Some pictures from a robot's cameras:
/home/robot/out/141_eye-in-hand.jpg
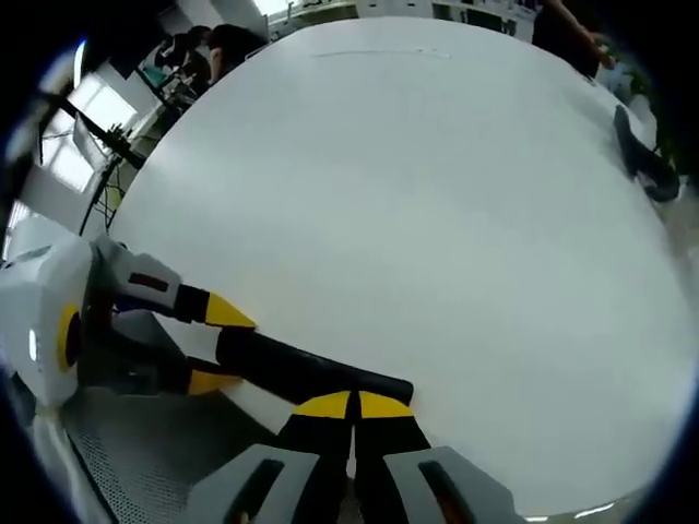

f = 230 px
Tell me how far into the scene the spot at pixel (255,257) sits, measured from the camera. 190 millimeters or so.
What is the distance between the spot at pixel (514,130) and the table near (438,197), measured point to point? It's about 151 millimeters.
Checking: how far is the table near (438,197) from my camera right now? Close to 165 millimeters.
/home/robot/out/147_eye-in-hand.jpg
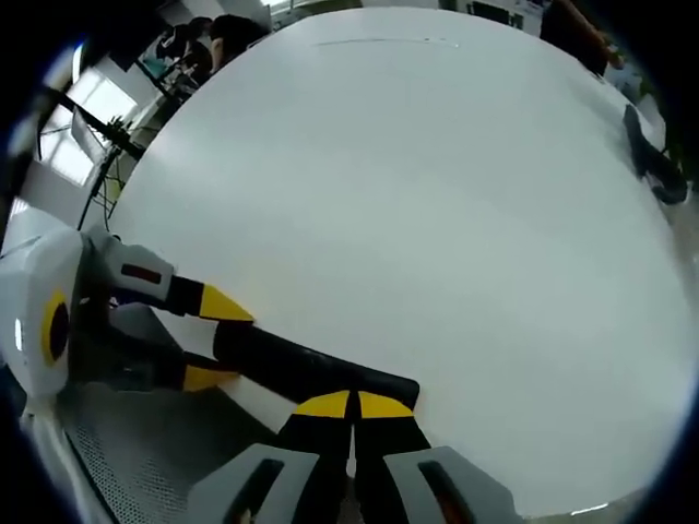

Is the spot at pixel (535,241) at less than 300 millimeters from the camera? Yes.
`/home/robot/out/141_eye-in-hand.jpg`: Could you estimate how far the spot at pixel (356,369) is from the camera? 138 millimeters or so.
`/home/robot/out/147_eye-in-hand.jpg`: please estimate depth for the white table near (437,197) About 152 millimeters.
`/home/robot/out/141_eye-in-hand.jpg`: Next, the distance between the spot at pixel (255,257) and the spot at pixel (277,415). My estimate is 134 millimeters.
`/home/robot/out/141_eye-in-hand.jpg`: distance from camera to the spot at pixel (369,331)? Maybe 152 millimeters.
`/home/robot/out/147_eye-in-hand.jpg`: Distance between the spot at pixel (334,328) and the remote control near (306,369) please 33 millimeters
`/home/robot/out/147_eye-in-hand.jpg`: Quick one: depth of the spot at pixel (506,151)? About 146 millimeters.
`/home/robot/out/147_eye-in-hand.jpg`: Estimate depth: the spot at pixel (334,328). That's 149 millimeters.
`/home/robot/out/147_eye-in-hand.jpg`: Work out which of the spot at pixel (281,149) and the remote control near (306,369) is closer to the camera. Going with the remote control near (306,369).
